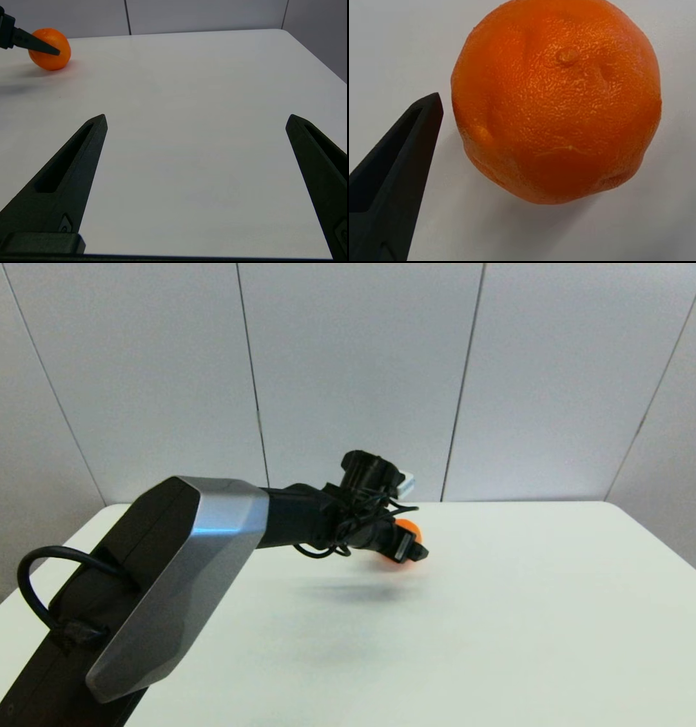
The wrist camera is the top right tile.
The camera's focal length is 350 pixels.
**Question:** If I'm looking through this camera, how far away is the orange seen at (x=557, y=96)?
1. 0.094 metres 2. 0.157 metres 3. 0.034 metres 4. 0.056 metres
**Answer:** 1.

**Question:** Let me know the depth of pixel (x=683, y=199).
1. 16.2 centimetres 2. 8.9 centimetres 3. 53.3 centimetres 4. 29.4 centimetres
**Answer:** 1.

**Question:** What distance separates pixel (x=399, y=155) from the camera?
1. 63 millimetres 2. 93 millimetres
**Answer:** 2.

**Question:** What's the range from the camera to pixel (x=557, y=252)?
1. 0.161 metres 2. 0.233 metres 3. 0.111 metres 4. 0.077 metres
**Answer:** 1.

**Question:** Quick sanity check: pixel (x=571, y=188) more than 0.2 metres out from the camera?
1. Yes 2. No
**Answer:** 2.

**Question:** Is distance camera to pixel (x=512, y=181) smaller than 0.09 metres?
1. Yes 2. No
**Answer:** 2.

